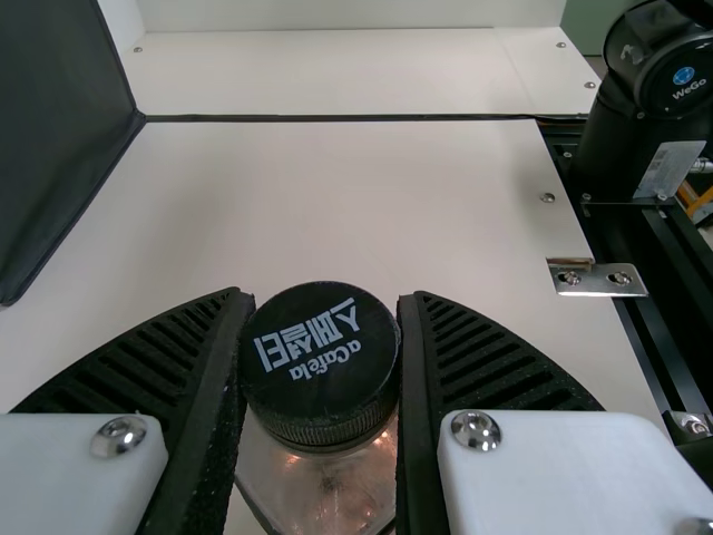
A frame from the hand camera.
<question>Give the depth of the spot at pixel (x=422, y=343) relative to the camera.
A) 47 millimeters B) 101 millimeters C) 22 millimeters</question>
<answer>B</answer>
<question>In this photo, does the spot at pixel (x=617, y=244) lie less than 190 millimeters from the point the shot was taken from?
A) Yes B) No</question>
<answer>B</answer>
<question>Checking: how far is the spot at pixel (x=322, y=455) from my camera right now?
A) 106 millimeters B) 153 millimeters C) 321 millimeters D) 222 millimeters</question>
<answer>A</answer>
<question>What's the distance to the spot at pixel (x=328, y=52) from the camera position?
A) 173 millimeters B) 335 millimeters C) 648 millimeters</question>
<answer>C</answer>
<question>Looking at this photo, what's the depth of the spot at pixel (x=266, y=183)?
A) 433 millimeters B) 156 millimeters C) 260 millimeters</question>
<answer>A</answer>
